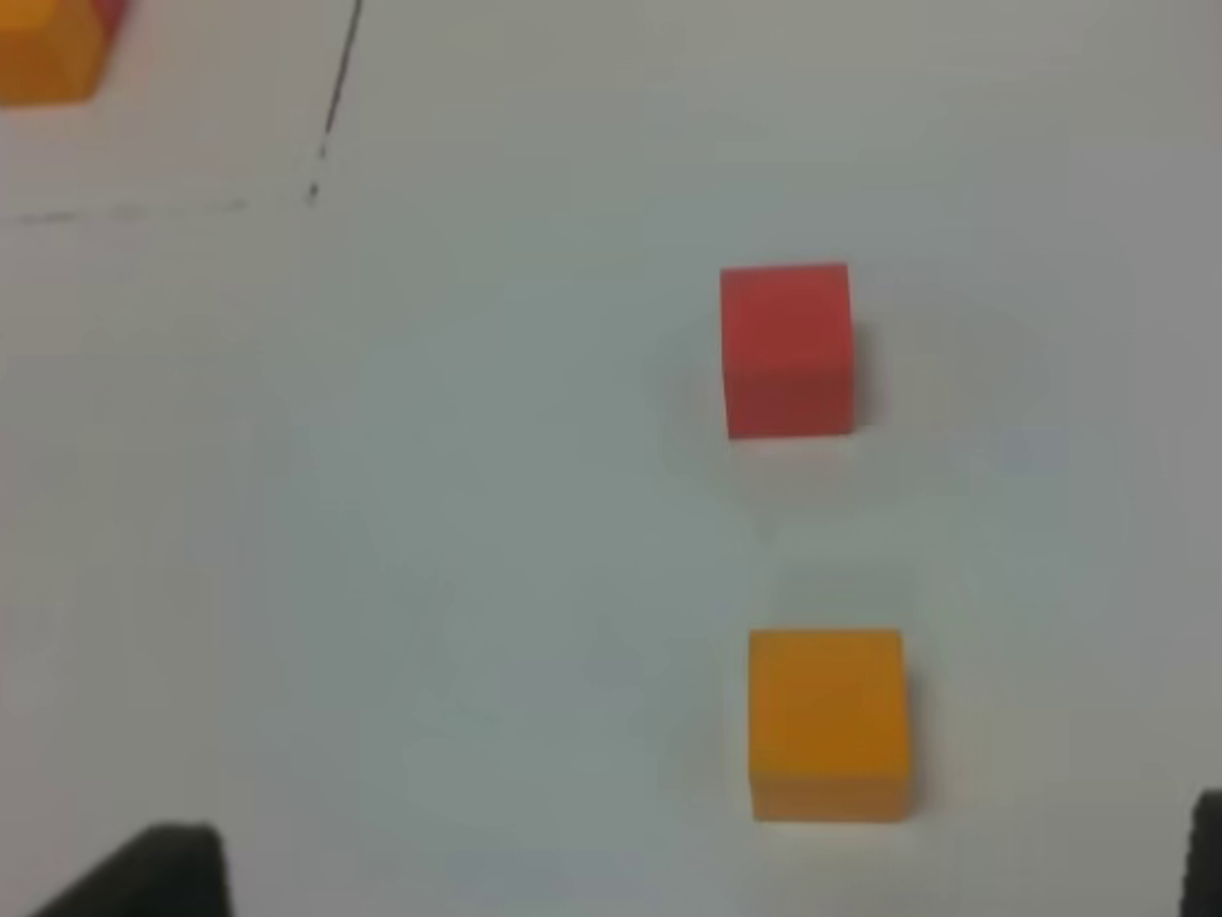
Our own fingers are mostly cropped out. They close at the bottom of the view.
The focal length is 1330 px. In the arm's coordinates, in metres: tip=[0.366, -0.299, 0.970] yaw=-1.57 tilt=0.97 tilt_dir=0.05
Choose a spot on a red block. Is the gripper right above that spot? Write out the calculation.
Red block: pixel (789, 337)
Spot straight below the gripper: below the image
Error right in the image ≈ 0.026 m
Error up in the image ≈ 0.230 m
Image right, in the arm's axes = (cos(yaw), sin(yaw)) = (cos(-1.57), sin(-1.57)) = (0.001, -1.000)
Image up, in the arm's axes = (-sin(yaw), cos(yaw)) = (1.000, 0.001)
Move = error right * image right + error up * image up = 0.026 * (0.001, -1.000) + 0.230 * (1.000, 0.001) = (0.230, -0.026) m
Target = tip + move = (0.366, -0.299) + (0.230, -0.026) = (0.596, -0.325) m
Length of the move = sqrt(0.230^2 + (-0.026)^2) = 0.231 m
Lined up (within 0.02 m)? 0.231 >= 0.02, so no
